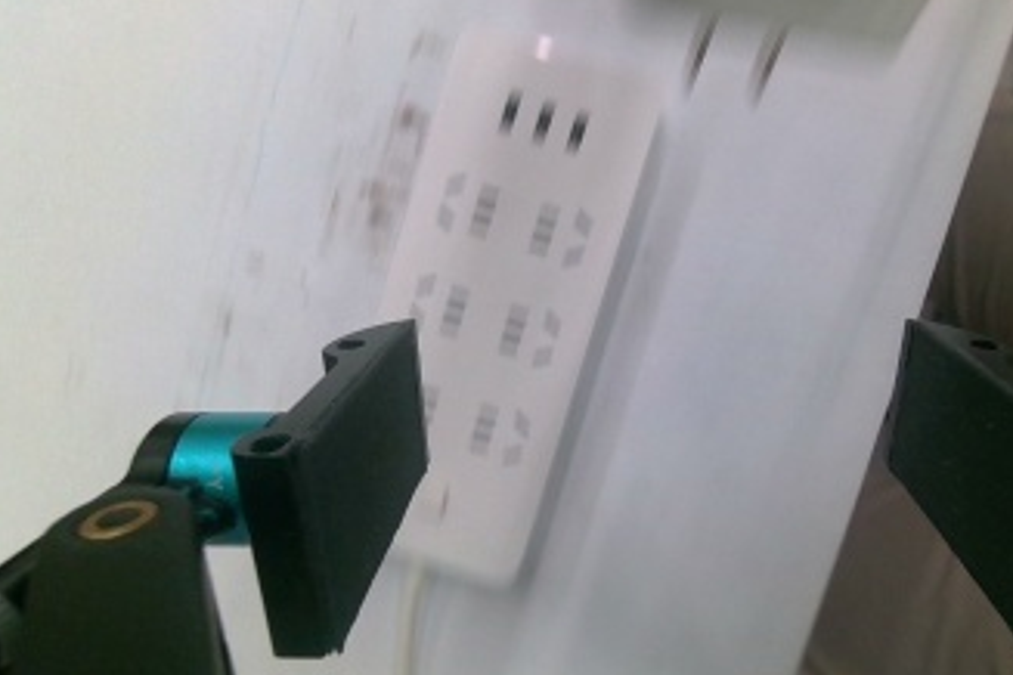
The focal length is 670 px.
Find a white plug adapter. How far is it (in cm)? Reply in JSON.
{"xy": [546, 119], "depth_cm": 26.5}
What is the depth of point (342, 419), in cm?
8.0
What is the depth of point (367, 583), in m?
0.087
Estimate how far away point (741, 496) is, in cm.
29.0
